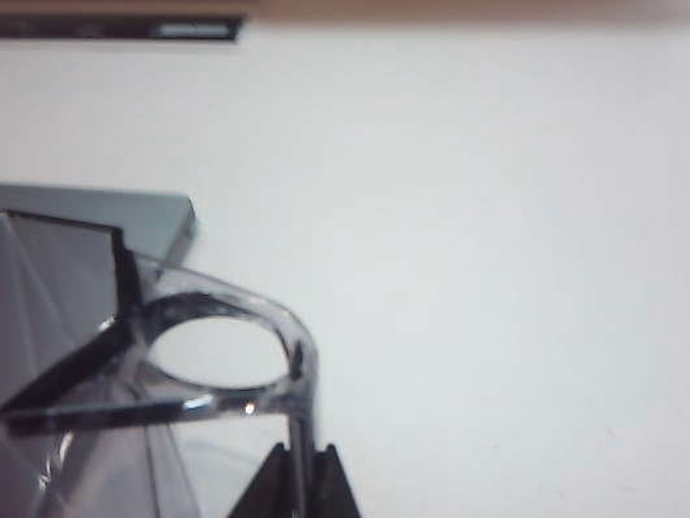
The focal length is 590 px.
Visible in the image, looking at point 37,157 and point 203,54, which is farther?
point 203,54

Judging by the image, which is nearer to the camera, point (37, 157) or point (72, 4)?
point (37, 157)

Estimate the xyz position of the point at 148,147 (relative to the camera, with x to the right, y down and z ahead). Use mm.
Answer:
(-135, -77, 412)

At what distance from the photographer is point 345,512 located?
83 mm

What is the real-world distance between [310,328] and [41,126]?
0.928 ft

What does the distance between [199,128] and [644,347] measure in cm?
31.5

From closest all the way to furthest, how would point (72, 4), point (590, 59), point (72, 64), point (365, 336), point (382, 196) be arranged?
1. point (365, 336)
2. point (382, 196)
3. point (590, 59)
4. point (72, 64)
5. point (72, 4)

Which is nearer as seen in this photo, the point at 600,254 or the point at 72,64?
the point at 600,254

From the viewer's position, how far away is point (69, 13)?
57.9 cm

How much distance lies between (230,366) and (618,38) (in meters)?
0.423

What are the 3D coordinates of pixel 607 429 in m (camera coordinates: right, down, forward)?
(0.108, 0.071, 0.247)

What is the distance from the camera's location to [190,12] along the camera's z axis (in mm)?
569

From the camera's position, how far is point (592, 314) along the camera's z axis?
0.949ft

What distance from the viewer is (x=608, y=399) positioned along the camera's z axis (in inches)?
10.10

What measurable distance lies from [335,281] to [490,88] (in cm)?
22.4

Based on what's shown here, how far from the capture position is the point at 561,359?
0.272 metres

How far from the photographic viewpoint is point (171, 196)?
34.0 cm

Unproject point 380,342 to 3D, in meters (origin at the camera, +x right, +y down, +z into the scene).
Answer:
(0.017, 0.040, 0.285)

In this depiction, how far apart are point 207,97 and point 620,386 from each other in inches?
13.71

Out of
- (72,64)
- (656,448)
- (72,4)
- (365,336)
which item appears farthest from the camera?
(72,4)

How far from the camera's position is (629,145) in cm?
38.4

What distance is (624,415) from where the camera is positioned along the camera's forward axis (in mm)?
251

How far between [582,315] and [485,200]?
0.095 m
